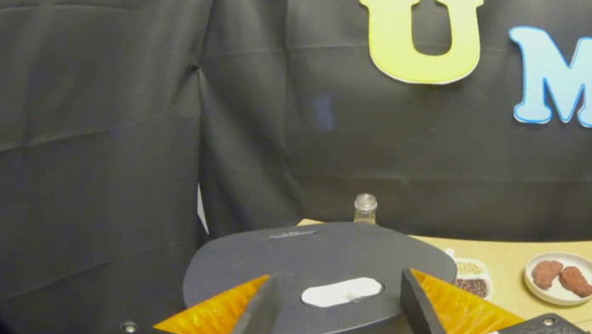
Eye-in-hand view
What is the distance between the camera and the spot at pixel (119, 196)? A rough figure will do. Tell me briefly.
=> 68cm from the camera.
The spot at pixel (322, 171) vs the spot at pixel (426, 136), which is nearer the lens? Tell me briefly.
=> The spot at pixel (426, 136), it seems.
Which is nearest the camera out of the spot at pixel (379, 107) and the spot at pixel (222, 180)? Tell me briefly.
=> The spot at pixel (379, 107), it seems.
